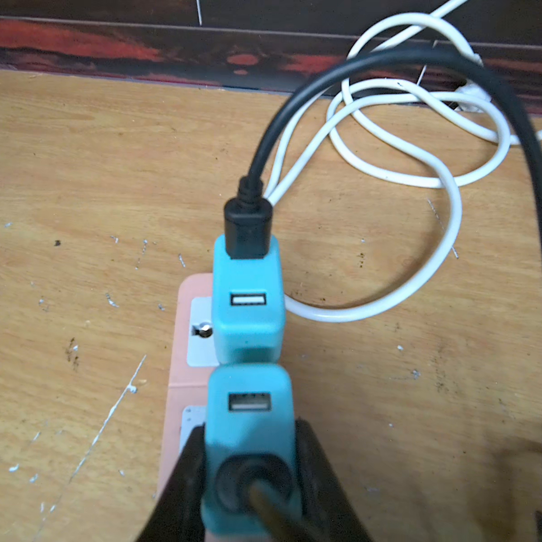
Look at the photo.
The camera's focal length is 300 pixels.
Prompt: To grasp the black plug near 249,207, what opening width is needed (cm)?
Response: around 1.5 cm

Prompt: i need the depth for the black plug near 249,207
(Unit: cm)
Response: around 9.8 cm

